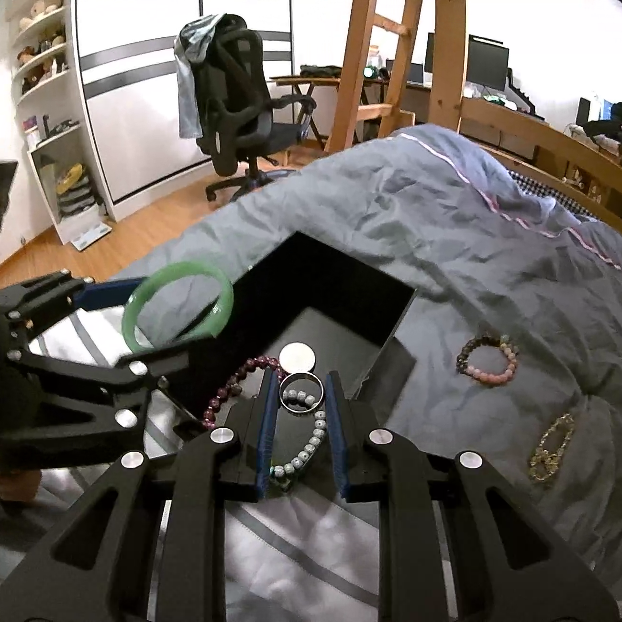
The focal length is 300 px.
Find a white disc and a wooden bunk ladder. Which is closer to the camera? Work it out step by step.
White disc: at (296, 357), depth ≈ 24.7 cm
Wooden bunk ladder: at (349, 78), depth ≈ 51.1 cm
Depths: 24.7 < 51.1
Closer: white disc
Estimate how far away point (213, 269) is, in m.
0.177
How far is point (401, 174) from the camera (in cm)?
36.6
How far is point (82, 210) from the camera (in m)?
1.530
